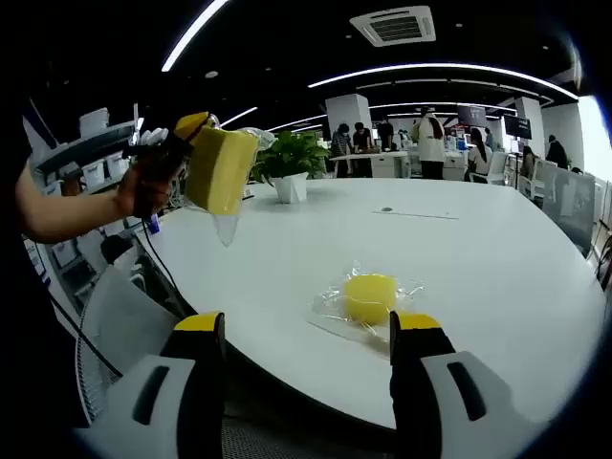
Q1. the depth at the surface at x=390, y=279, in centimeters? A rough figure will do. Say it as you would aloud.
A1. Twenty-seven centimetres.

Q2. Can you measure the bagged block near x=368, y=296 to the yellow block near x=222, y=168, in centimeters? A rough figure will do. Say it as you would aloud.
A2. Twenty-four centimetres.

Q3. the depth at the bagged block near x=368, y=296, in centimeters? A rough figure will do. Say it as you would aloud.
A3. Twenty-six centimetres.

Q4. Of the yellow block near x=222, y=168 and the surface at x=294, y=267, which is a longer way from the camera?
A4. The surface at x=294, y=267.

